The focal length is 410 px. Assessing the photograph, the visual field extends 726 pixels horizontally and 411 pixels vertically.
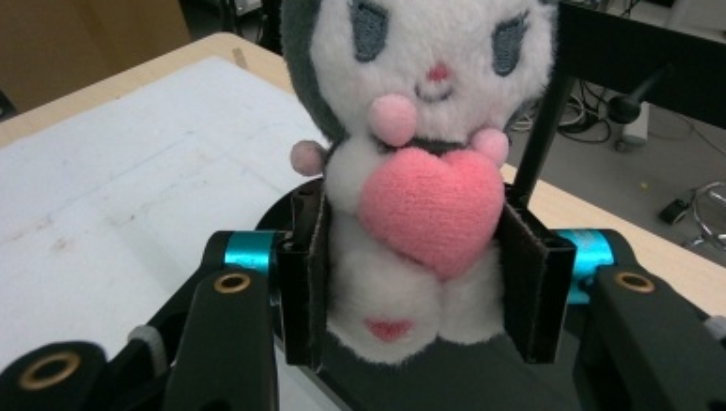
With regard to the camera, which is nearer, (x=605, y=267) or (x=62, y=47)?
(x=605, y=267)

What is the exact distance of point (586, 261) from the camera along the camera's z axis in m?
0.077

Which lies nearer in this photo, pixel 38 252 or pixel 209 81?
pixel 38 252

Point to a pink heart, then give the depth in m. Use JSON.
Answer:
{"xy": [434, 205], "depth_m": 0.077}

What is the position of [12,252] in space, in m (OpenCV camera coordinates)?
(-0.277, 0.037, 0.320)

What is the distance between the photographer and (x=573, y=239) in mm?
81

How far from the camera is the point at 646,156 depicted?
4.390ft

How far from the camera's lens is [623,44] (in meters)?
0.142

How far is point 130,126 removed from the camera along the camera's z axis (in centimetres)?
42.9

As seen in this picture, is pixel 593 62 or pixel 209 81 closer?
pixel 593 62

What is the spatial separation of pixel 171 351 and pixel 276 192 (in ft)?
0.950

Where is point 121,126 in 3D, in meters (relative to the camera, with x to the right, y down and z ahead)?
(-0.257, -0.084, 0.429)

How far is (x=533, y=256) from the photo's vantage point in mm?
77

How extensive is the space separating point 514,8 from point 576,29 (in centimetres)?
9.6

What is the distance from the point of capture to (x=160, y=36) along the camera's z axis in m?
1.677

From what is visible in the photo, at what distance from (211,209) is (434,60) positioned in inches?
12.02

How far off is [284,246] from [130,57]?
191.4 centimetres

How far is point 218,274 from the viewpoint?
71mm
